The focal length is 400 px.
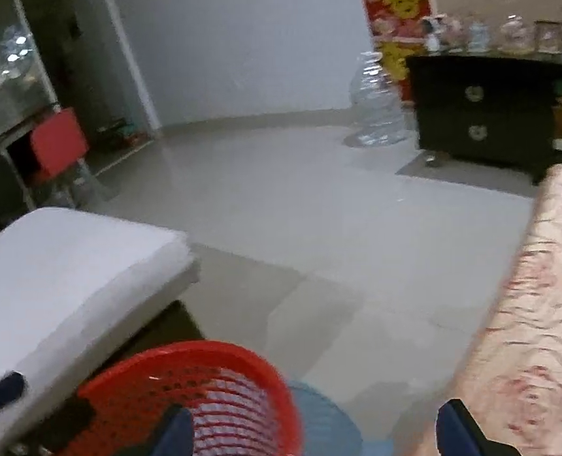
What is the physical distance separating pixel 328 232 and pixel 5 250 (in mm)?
932

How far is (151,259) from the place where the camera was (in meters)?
0.532

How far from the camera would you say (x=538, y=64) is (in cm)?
99.0

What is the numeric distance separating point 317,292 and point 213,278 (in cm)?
37.1

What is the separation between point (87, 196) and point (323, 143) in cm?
168.4

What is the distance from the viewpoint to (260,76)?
246.6cm

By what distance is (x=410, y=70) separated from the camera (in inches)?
51.26

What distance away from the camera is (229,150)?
2.409 m

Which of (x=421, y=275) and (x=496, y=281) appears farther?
(x=421, y=275)

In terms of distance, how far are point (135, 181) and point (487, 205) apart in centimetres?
220.1

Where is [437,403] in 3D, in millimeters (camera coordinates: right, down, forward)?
(291, 319, 656)

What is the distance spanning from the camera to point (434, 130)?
4.470 feet

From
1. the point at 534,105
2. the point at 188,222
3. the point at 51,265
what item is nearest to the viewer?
the point at 51,265

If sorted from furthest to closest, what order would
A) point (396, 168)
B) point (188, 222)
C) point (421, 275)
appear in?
point (188, 222) → point (396, 168) → point (421, 275)

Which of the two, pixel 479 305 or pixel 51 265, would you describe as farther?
pixel 479 305

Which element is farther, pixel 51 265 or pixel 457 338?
pixel 457 338

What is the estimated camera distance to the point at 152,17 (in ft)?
9.269

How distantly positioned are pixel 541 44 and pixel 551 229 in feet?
3.361

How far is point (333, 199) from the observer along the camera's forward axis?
4.812 feet

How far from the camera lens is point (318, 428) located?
1.250 ft

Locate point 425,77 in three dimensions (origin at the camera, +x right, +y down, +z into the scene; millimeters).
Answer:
(480, -543, 1272)

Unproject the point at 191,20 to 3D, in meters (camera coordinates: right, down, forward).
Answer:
(-0.653, -1.512, 2.576)

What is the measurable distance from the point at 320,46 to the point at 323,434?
207.2 centimetres
